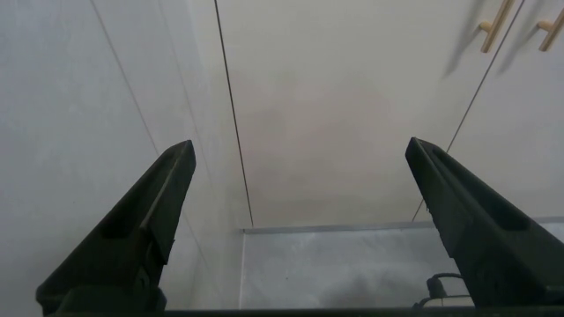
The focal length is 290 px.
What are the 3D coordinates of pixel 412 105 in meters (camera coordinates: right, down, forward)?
(0.218, -0.093, 0.473)

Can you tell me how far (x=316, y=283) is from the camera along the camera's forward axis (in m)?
0.689

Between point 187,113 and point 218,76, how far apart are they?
0.381 ft

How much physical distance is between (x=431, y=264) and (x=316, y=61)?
611mm

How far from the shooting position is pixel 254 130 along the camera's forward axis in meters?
0.499

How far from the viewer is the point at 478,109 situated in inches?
18.97

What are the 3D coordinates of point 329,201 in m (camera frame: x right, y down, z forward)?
(0.109, 0.091, 0.656)

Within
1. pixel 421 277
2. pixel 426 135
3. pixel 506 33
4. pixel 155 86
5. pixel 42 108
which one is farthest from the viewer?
pixel 421 277

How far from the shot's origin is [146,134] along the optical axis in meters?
0.224

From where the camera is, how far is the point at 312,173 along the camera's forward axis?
585mm

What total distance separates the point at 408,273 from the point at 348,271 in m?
0.150

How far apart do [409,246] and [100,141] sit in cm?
77.5

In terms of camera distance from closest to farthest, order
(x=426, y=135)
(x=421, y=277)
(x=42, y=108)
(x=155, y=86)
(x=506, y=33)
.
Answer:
1. (x=42, y=108)
2. (x=155, y=86)
3. (x=506, y=33)
4. (x=426, y=135)
5. (x=421, y=277)

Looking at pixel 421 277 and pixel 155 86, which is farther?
pixel 421 277

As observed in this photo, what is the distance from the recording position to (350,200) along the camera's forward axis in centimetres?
65.6

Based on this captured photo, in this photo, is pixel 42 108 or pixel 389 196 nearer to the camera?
pixel 42 108

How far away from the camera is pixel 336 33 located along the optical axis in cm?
38.2

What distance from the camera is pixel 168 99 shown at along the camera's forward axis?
0.271 metres

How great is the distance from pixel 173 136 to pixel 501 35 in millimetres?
450

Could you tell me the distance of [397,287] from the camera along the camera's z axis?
68.6cm

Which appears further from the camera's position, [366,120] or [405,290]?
[405,290]

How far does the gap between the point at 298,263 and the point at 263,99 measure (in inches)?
17.69

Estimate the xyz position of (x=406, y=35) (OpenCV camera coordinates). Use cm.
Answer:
(17.1, -17.1, 38.9)
